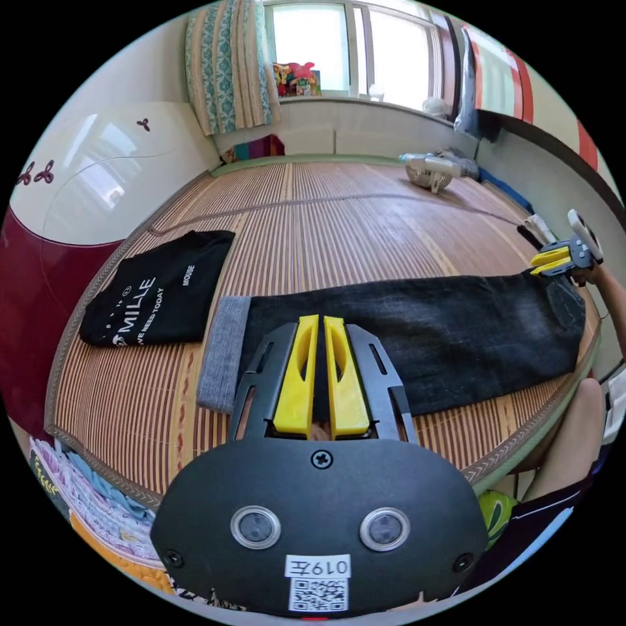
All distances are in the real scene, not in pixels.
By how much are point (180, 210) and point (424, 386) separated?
1.402 metres

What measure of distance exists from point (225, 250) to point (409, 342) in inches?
22.00

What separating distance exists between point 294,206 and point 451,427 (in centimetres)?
87.5

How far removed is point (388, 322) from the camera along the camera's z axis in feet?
1.094

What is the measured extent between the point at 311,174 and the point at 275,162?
688 mm

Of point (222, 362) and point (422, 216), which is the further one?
point (422, 216)

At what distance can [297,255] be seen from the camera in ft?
1.604

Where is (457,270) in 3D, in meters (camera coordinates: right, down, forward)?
(0.411, -0.132, 0.436)

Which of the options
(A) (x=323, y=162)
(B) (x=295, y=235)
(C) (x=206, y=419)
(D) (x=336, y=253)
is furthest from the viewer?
(A) (x=323, y=162)

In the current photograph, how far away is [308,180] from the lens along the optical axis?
0.933 metres

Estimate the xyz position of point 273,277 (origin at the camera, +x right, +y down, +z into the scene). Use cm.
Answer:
(-10.9, -9.7, 44.5)

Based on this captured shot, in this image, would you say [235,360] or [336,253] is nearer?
[235,360]

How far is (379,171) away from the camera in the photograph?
1.116m

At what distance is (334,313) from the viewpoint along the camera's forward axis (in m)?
0.348

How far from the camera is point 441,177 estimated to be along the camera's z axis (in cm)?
84.6

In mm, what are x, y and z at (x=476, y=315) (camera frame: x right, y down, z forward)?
(379, -2, 337)

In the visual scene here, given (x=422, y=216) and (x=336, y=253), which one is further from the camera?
(x=422, y=216)

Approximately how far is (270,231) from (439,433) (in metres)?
0.711

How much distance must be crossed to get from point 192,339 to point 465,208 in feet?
4.628

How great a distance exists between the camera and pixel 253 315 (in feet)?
1.122

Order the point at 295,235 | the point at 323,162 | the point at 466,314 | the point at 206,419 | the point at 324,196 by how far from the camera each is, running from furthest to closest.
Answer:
1. the point at 323,162
2. the point at 324,196
3. the point at 295,235
4. the point at 466,314
5. the point at 206,419

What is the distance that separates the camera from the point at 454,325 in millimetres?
326

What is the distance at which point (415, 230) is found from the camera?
1.800 ft
